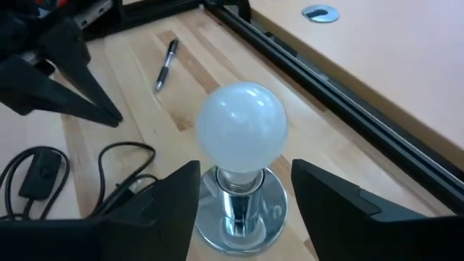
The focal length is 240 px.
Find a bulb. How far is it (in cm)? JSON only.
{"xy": [242, 131], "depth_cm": 12.8}
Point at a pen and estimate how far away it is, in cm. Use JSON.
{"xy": [175, 43], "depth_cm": 44.5}
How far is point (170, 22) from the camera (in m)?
0.510
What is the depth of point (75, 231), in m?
0.033
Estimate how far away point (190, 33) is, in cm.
47.7
